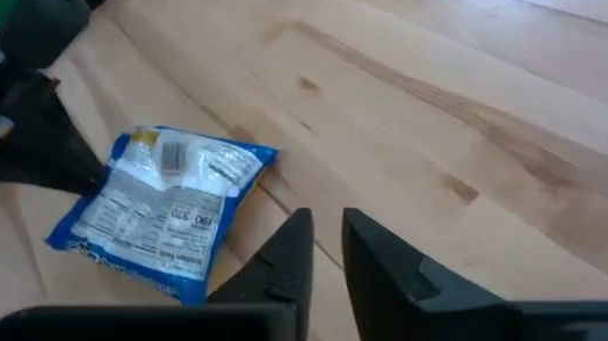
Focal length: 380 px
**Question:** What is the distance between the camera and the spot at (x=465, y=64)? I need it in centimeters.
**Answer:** Somewhere near 26.3 cm.

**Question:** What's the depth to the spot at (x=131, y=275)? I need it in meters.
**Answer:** The camera is 0.249 m from the spot at (x=131, y=275).

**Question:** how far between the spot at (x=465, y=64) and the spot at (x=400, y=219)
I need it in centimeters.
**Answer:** Just about 12.2 cm.

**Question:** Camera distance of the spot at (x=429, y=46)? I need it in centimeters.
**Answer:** Its depth is about 28.1 cm.

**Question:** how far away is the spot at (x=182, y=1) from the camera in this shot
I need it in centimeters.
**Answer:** 43.1 cm.

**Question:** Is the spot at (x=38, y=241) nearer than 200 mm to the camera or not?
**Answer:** No.

